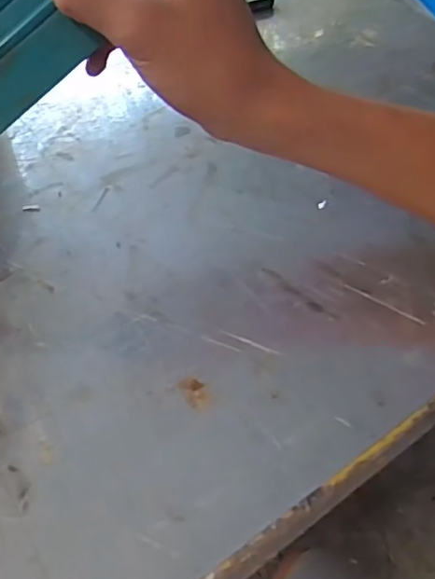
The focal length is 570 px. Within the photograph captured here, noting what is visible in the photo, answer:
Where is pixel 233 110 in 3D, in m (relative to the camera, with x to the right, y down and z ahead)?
(0.007, -0.075, 0.235)

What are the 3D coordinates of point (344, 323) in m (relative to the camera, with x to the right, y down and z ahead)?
(0.056, 0.014, 0.260)

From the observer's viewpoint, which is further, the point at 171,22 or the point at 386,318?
the point at 386,318

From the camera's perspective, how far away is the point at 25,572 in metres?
0.186

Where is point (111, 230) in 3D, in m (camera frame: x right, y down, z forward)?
(-0.058, -0.032, 0.305)

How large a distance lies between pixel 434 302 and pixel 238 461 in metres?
0.120

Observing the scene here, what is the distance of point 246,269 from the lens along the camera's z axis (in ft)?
0.923

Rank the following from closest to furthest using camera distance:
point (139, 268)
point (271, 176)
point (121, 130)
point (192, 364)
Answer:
point (192, 364) < point (139, 268) < point (271, 176) < point (121, 130)

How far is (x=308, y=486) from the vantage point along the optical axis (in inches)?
8.25

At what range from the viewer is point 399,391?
0.237 metres

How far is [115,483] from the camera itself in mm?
206

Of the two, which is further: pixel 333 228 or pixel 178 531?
pixel 333 228

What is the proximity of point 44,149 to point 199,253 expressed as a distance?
5.93 inches

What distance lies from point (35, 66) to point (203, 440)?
6.87 inches

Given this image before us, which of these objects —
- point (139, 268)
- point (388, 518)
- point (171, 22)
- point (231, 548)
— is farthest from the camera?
point (388, 518)

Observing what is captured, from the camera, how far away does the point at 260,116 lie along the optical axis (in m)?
0.241

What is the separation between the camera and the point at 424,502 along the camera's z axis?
99.4 centimetres

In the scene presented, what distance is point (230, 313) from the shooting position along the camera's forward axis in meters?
0.262

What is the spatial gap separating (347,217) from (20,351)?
0.182 meters

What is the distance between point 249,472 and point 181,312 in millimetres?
79

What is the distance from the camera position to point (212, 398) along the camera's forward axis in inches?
9.09

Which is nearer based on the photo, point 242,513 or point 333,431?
point 242,513

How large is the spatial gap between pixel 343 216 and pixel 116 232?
12.3 centimetres
